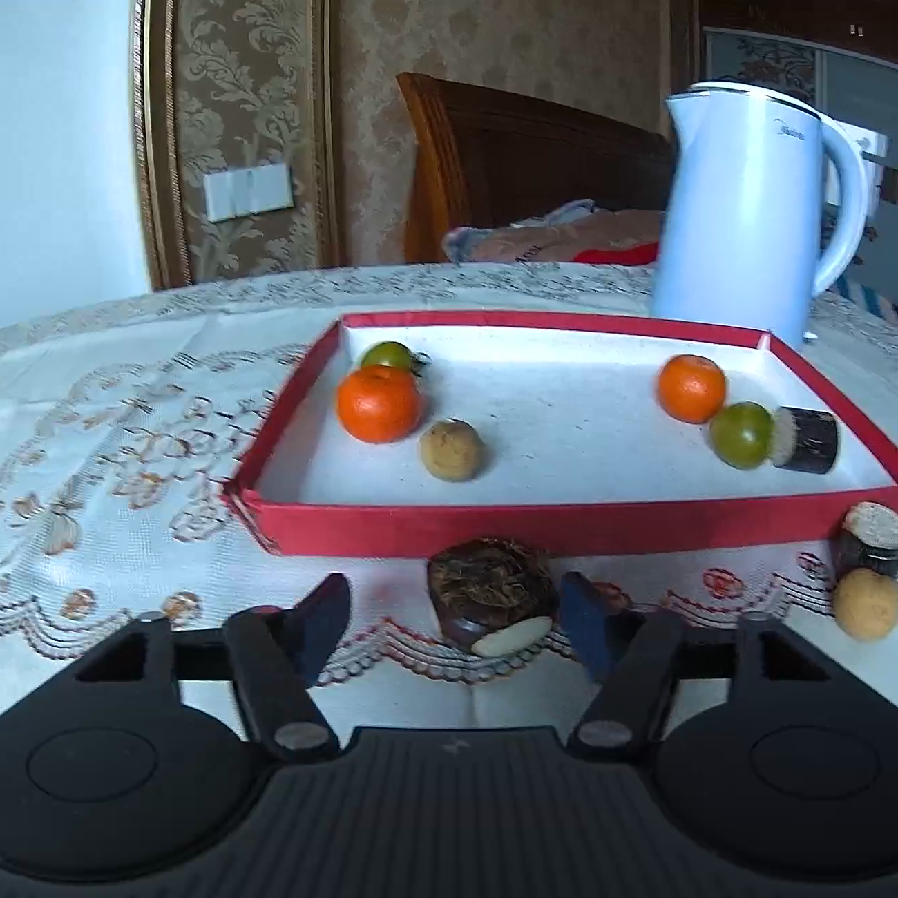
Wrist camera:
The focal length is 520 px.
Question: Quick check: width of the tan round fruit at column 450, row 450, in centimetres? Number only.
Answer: 2.8

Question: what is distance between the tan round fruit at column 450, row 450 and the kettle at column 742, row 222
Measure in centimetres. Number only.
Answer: 30.9

